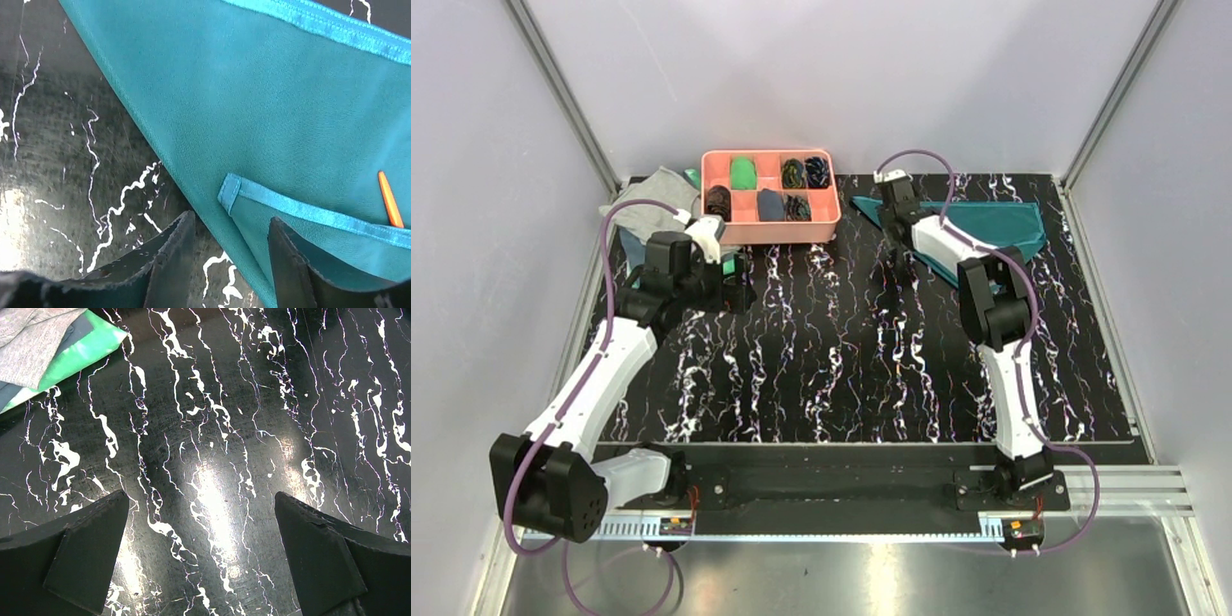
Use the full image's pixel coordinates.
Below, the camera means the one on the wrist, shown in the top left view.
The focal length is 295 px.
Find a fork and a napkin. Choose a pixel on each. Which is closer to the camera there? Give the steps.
Fork: pixel (389, 198), depth ≈ 19.8 cm
Napkin: pixel (289, 97), depth ≈ 17.2 cm
Compare the depths: 17.2 < 19.8
Closer to the camera: napkin
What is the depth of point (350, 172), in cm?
18.9
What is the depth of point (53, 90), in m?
0.139
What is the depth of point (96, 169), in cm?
14.9
